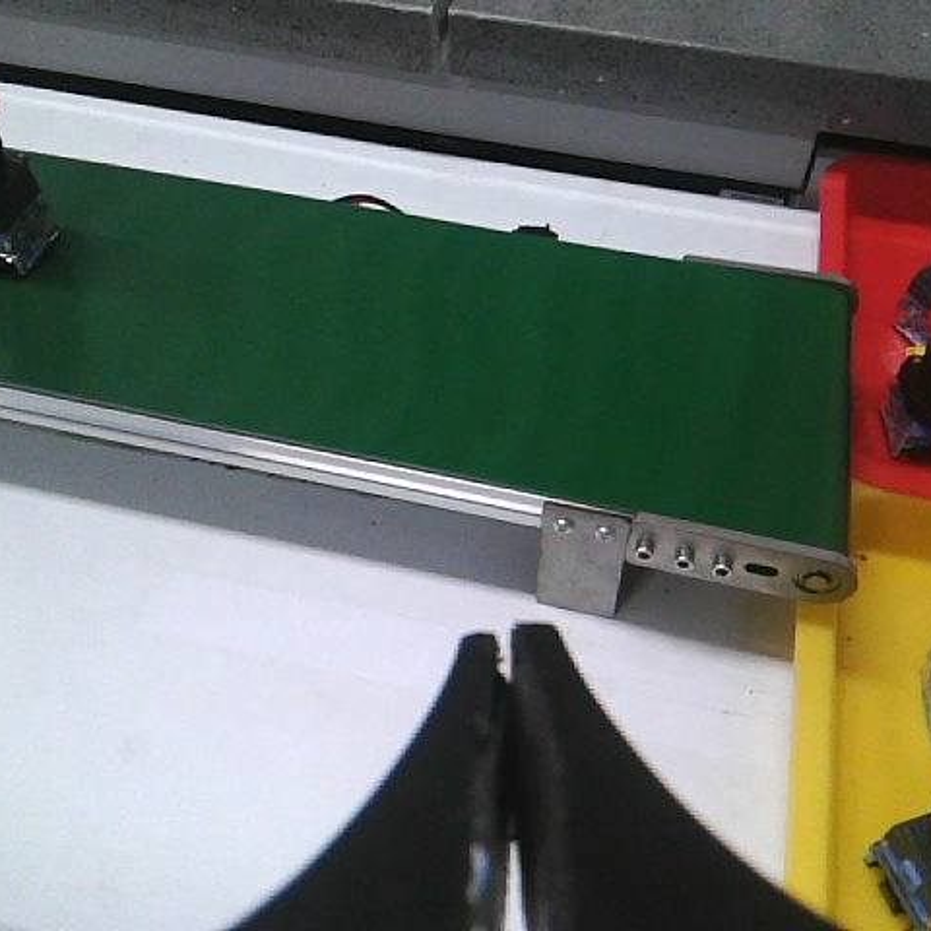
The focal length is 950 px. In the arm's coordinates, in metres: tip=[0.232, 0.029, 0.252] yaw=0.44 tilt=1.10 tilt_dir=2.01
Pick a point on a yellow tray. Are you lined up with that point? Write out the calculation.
Yellow tray: at (866, 765)
Going straight down, the gripper lands: below the image
Error right in the image: about 0.128 m
Error up in the image: about 0.098 m
Image right, in the arm's axes = (cos(yaw), sin(yaw)) = (cos(0.44), sin(0.44)) = (0.905, 0.426)
Image up, in the arm's axes = (-sin(yaw), cos(yaw)) = (-0.426, 0.905)
Move = error right * image right + error up * image up = 0.128 * (0.905, 0.426) + 0.098 * (-0.426, 0.905) = (0.074, 0.143) m
Target = tip + move = (0.232, 0.029) + (0.074, 0.143) = (0.306, 0.172) m
Distance to move = sqrt(0.074^2 + 0.143^2) = 0.161 m
Lined up (within 0.02 m)? 0.161 >= 0.02, so no
